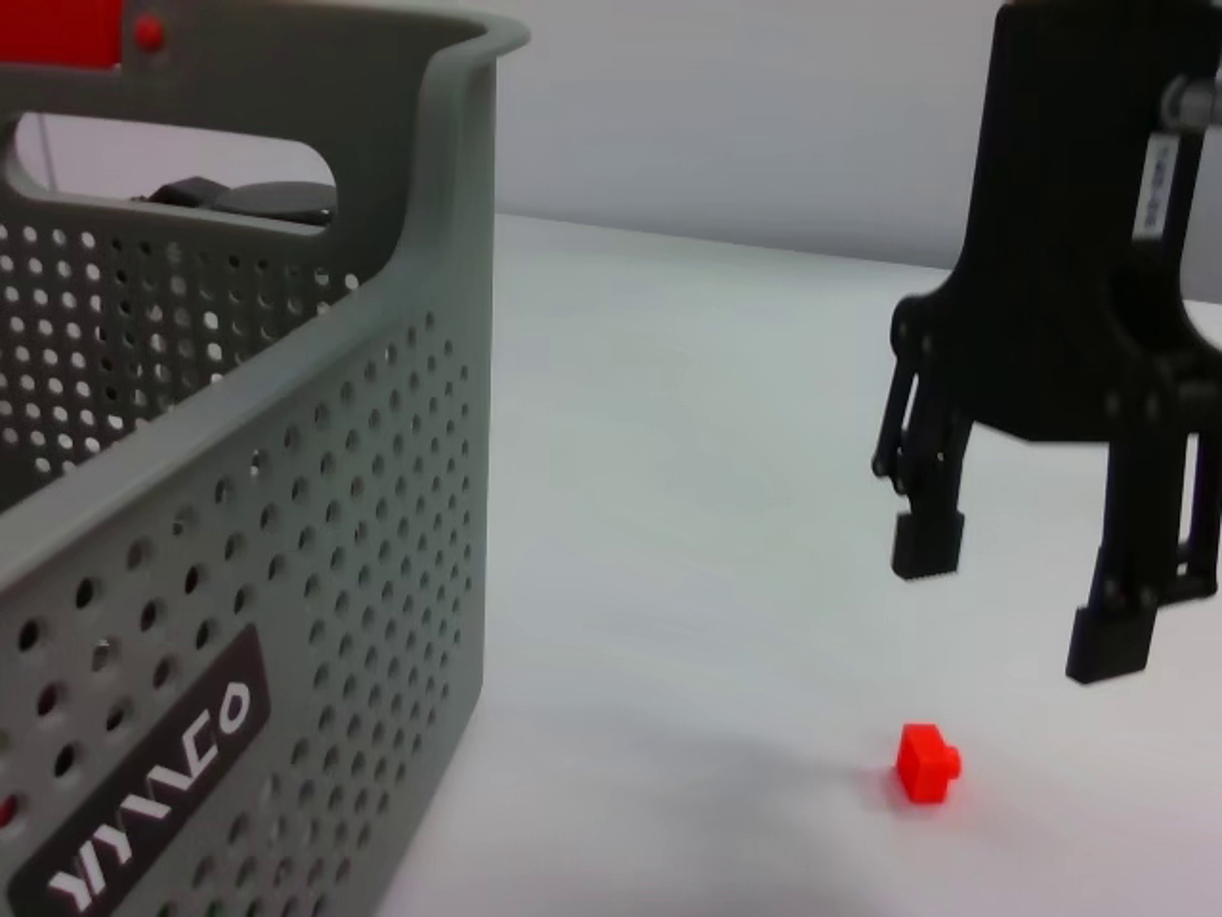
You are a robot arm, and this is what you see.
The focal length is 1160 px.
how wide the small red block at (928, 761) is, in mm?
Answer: 18 mm
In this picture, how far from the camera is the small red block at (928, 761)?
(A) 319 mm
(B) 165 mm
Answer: (A) 319 mm
